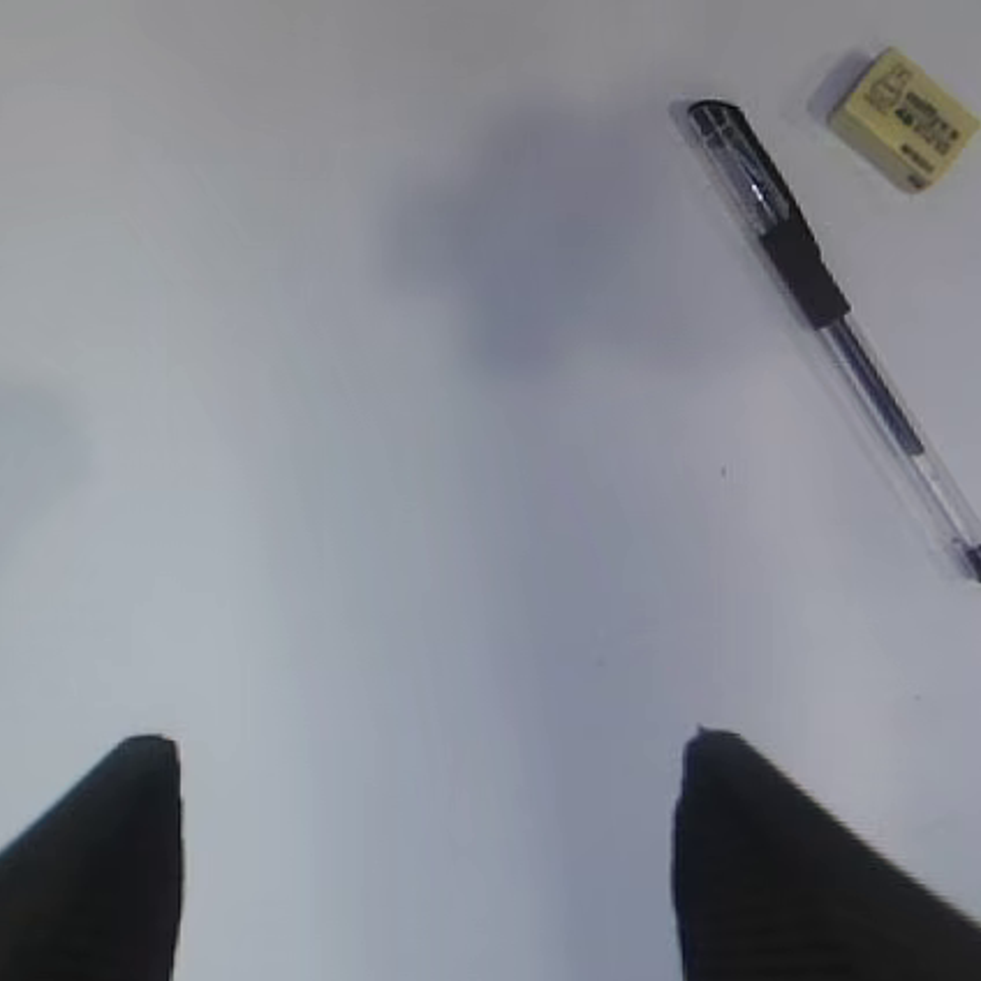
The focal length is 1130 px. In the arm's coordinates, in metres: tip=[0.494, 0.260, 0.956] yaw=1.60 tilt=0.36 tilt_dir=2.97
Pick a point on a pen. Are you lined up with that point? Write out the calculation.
Pen: pixel (760, 190)
Where the gripper would land: (365, 628)
Error right in the image ≈ 0.102 m
Error up in the image ≈ 0.117 m
Image right, in the arm's axes = (cos(yaw), sin(yaw)) = (cos(1.60), sin(1.60)) = (-0.029, 1.000)
Image up, in the arm's axes = (-sin(yaw), cos(yaw)) = (-1.000, -0.029)
Move = error right · image right + error up · image up = 0.102 · (-0.029, 1.000) + 0.117 · (-1.000, -0.029) = (-0.120, 0.099) m
New position = tip + move = (0.494, 0.260) + (-0.120, 0.099) = (0.374, 0.359) m
Distance to move = √((-0.120)² + 0.099²) = 0.156 m
Lined up (within 0.02 m)? 0.156 ≥ 0.02, so no
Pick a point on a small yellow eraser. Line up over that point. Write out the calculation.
Small yellow eraser: pixel (898, 116)
Where the gripper would land: (365, 628)
Error right in the image ≈ 0.138 m
Error up in the image ≈ 0.136 m
Image right, in the arm's axes = (cos(yaw), sin(yaw)) = (cos(1.60), sin(1.60)) = (-0.029, 1.000)
Image up, in the arm's axes = (-sin(yaw), cos(yaw)) = (-1.000, -0.029)
Move = error right · image right + error up · image up = 0.138 · (-0.029, 1.000) + 0.136 · (-1.000, -0.029) = (-0.140, 0.134) m
New position = tip + move = (0.494, 0.260) + (-0.140, 0.134) = (0.354, 0.394) m
Distance to move = √((-0.140)² + 0.134²) = 0.194 m
Lined up already (within 0.02 m)? 0.194 ≥ 0.02, so no
